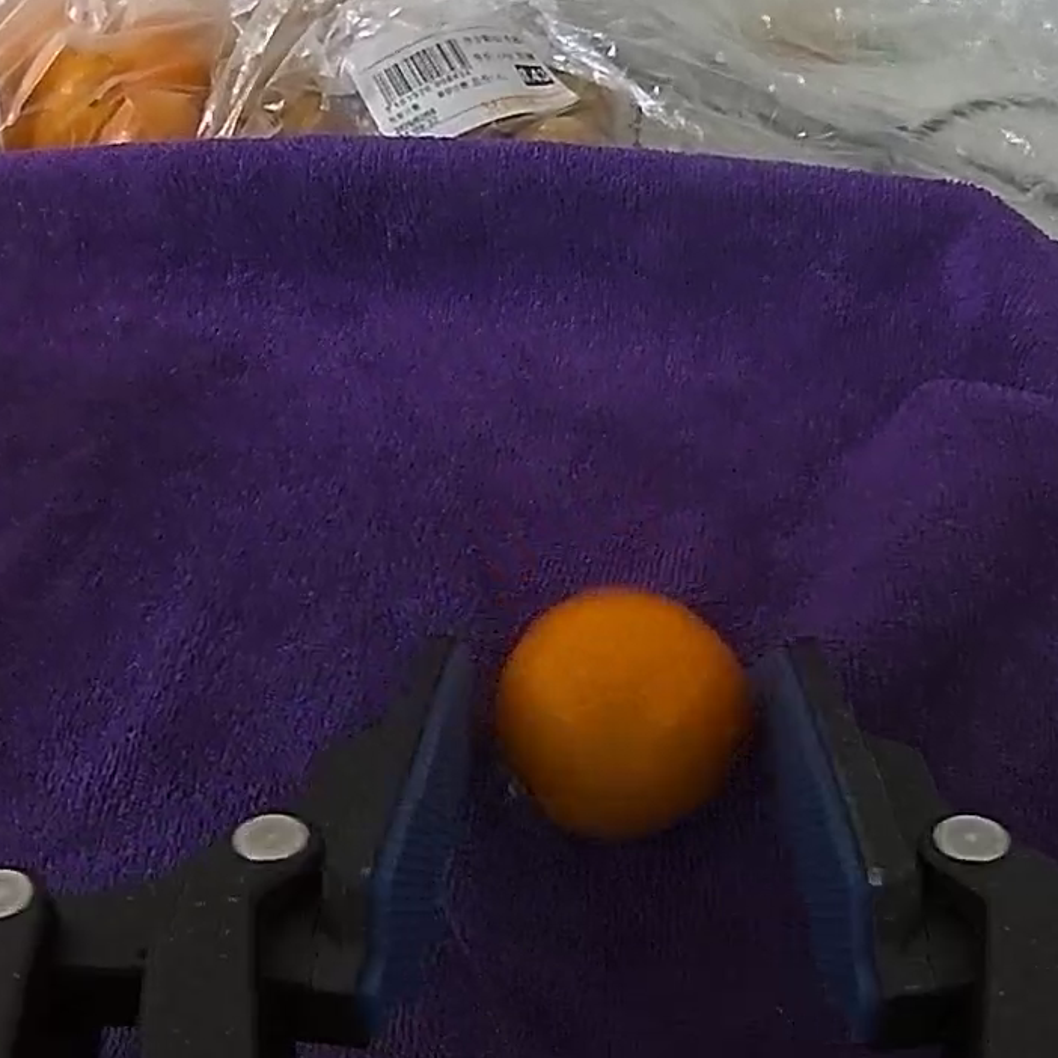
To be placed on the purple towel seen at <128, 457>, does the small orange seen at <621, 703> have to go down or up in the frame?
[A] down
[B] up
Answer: [B]
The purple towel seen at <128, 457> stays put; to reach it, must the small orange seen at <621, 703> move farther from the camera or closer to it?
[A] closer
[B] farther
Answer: [B]
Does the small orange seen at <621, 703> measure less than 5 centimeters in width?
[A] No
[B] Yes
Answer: [B]
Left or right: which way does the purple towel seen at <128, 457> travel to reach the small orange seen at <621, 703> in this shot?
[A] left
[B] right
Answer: [B]
